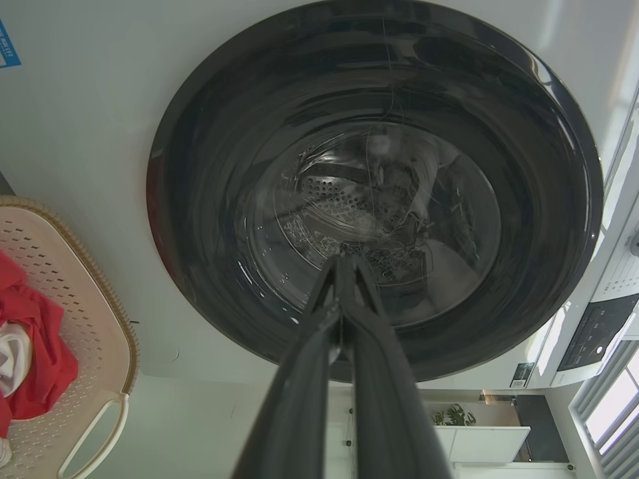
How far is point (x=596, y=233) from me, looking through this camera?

~30.3 centimeters

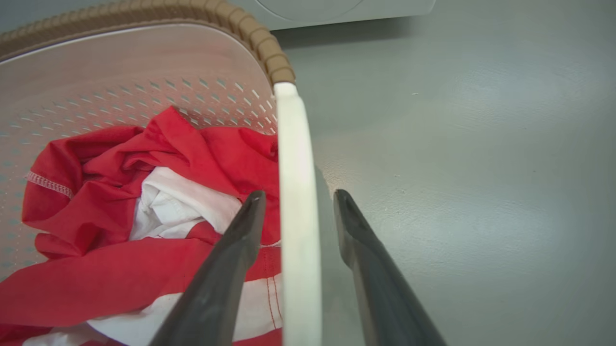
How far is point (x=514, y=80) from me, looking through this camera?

~23.7 centimeters

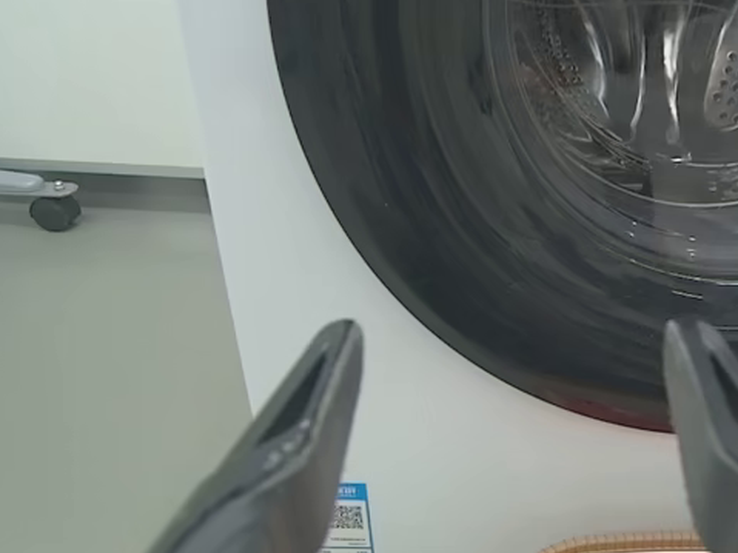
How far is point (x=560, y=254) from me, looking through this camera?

~42.6 centimeters

